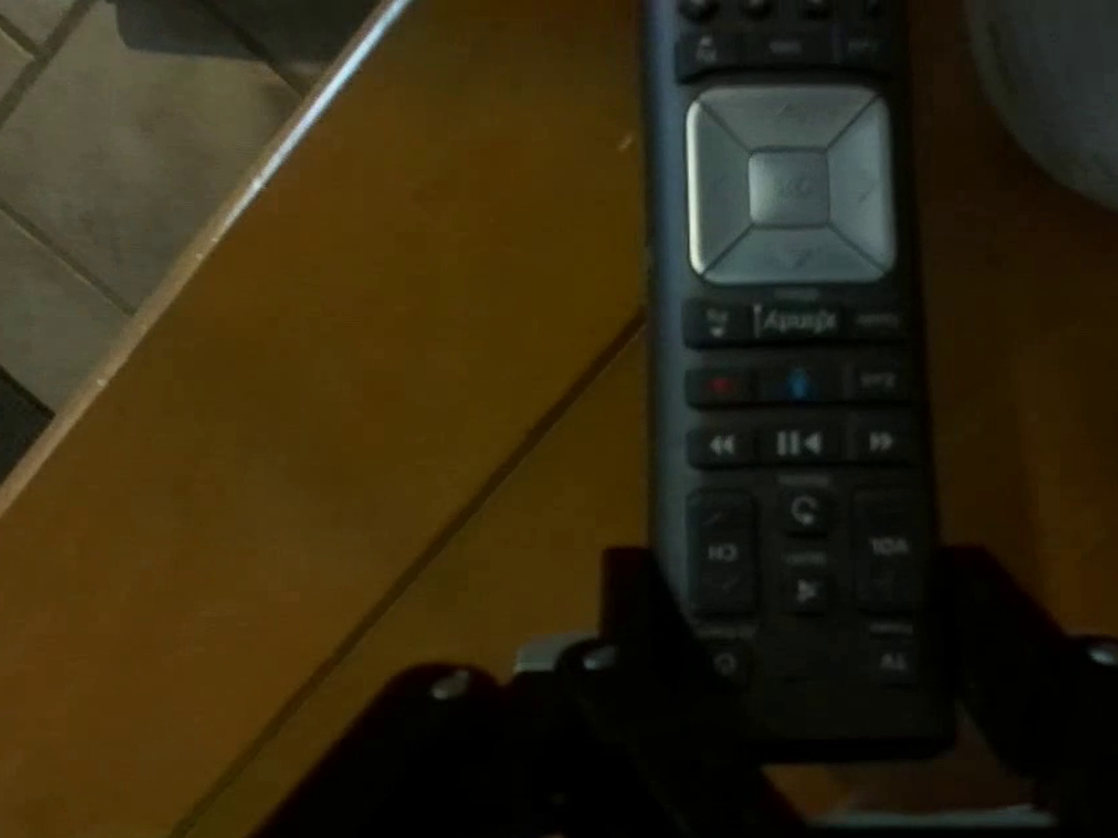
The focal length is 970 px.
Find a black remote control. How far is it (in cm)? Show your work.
Location: (795, 523)
Opposite edges: (652, 387), (923, 368)
Apparent size = √((923 − 652)² + (387 − 368)²) = 272 px
Physical size ≈ 4.5 cm
Distance from the camera = focal length × physical size / apparent size = 970 × 4.5 / 272 = 16.0 cm
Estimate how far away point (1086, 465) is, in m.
0.239
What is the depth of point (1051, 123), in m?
0.184
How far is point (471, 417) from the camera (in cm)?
22.8
